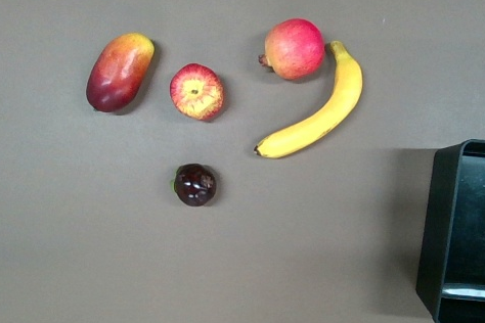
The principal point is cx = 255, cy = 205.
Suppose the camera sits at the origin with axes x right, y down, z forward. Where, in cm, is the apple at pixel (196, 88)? (-7.7, -15.3, 51.8)
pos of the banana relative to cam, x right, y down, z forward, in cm (4.4, -9.0, 54.9)
